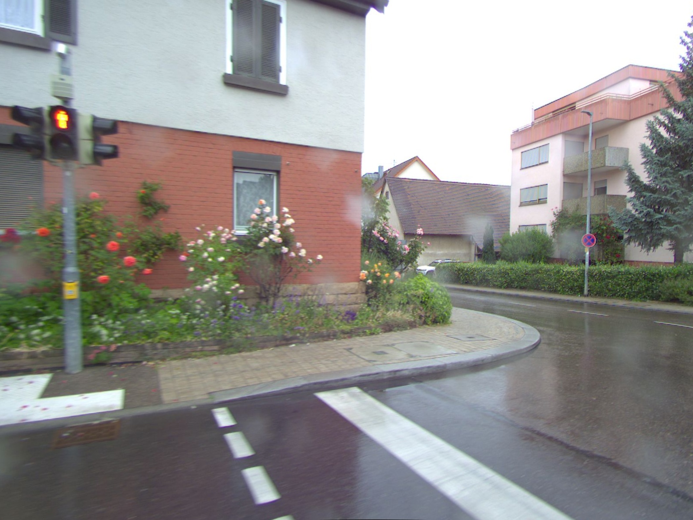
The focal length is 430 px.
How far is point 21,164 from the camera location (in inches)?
268

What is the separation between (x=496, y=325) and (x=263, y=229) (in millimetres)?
5336

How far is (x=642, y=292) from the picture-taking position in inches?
651

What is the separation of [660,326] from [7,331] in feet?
63.6

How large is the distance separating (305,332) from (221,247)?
1977mm

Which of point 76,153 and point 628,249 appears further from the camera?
point 628,249

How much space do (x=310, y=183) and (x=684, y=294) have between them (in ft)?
47.2

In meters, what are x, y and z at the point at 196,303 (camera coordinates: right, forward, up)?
(-2.27, 6.64, -0.64)

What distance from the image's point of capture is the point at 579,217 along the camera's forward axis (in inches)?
1031

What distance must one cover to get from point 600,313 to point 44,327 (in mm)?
19786

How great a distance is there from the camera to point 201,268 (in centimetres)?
696

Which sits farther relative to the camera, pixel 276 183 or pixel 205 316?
pixel 276 183

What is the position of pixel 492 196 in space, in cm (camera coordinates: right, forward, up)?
(1553, 4439, 647)

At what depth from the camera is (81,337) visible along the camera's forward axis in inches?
227

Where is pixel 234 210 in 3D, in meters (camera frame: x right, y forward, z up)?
(-2.14, 8.36, 0.91)

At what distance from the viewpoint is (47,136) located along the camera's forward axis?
16.4 feet

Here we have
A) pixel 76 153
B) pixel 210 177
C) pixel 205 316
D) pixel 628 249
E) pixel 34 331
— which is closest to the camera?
pixel 76 153

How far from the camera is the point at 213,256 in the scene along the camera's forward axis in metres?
6.80

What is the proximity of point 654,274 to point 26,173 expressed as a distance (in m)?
19.5

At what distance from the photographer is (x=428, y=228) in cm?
3875

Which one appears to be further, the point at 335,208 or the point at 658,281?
the point at 658,281

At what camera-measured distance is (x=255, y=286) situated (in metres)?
8.07

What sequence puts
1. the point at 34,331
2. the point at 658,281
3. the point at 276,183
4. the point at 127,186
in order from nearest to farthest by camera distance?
1. the point at 34,331
2. the point at 127,186
3. the point at 276,183
4. the point at 658,281
